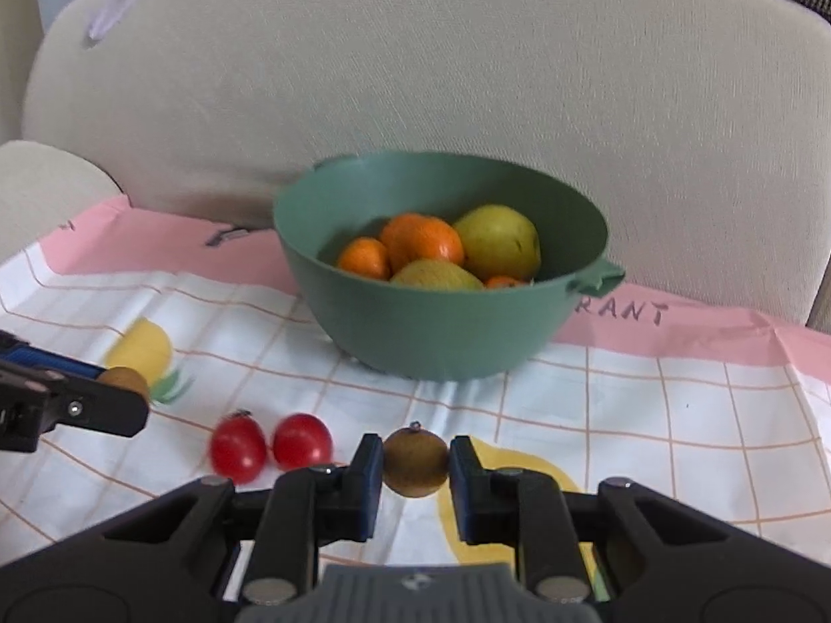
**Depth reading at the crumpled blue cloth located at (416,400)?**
This image doesn't seem to have a crumpled blue cloth in it.

**Give a pixel on a green bowl, and its distance along the optical axis in millimeters.**
(445,334), 231 millimeters

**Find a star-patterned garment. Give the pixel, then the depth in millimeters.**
This image doesn't seem to have a star-patterned garment in it.

**Locate the sofa backrest with one point.**
(425,67)

